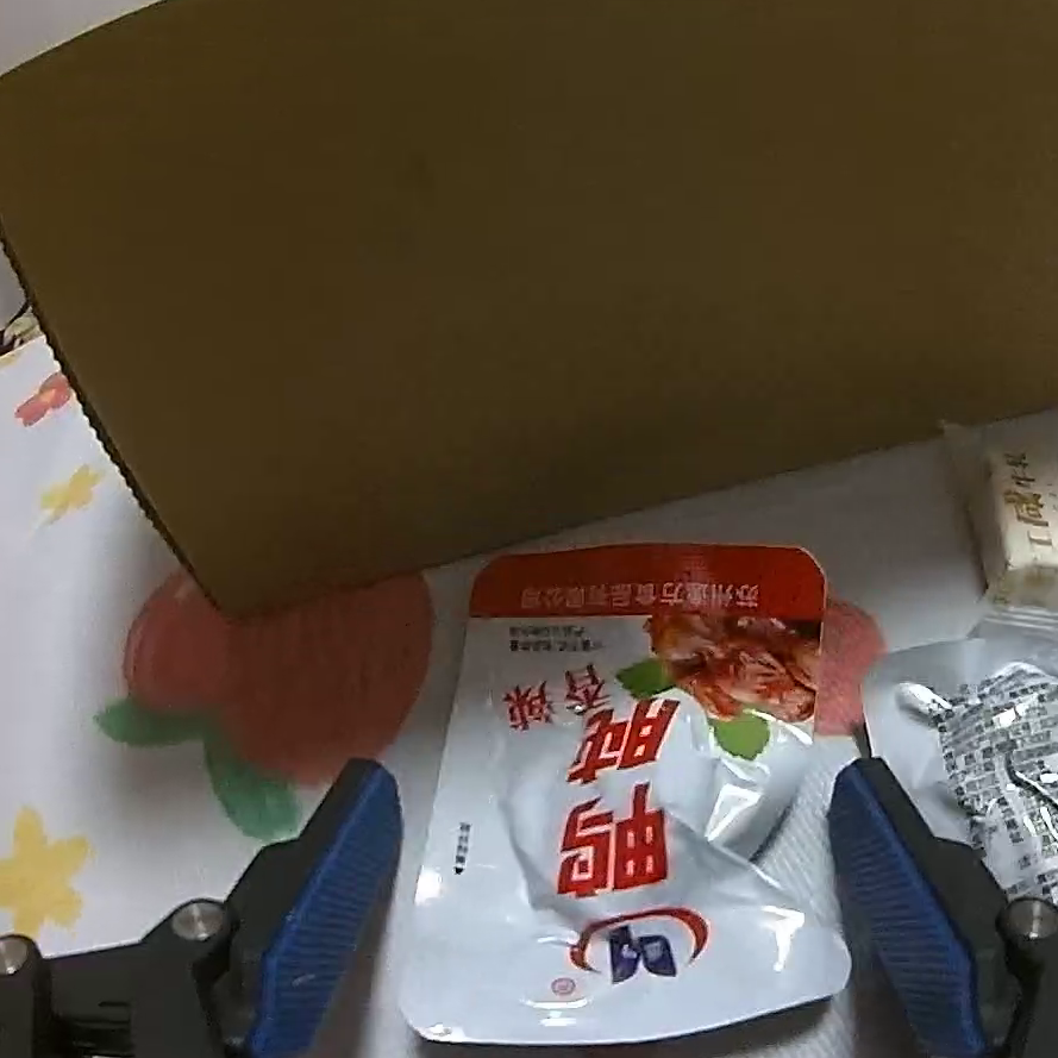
> Set the gripper width for the packet @ 633,711: how wide is it? Reply in plain English.
Side to side, the width of the packet @ 633,711 is about 0.058 m.
> What's the camera depth reading for the packet @ 633,711? Reply in plain English.
The depth of the packet @ 633,711 is 0.112 m.
